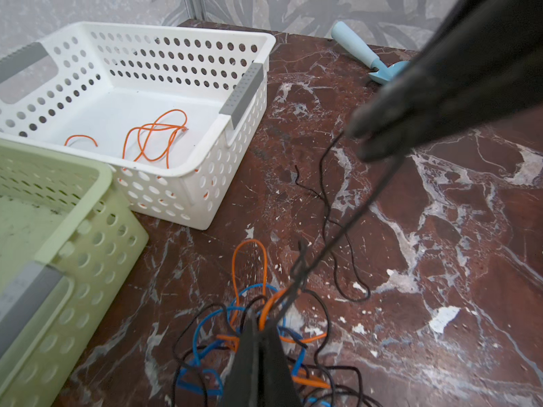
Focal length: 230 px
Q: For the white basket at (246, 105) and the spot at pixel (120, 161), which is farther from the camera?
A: The white basket at (246, 105).
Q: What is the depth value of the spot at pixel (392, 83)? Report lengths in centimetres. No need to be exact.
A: 5 centimetres.
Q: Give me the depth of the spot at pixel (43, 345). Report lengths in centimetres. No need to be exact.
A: 13 centimetres.
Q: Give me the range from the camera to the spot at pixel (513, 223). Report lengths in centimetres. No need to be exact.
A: 21 centimetres.
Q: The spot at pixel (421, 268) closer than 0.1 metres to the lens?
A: No.
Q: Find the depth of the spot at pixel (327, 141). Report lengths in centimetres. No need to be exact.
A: 28 centimetres.
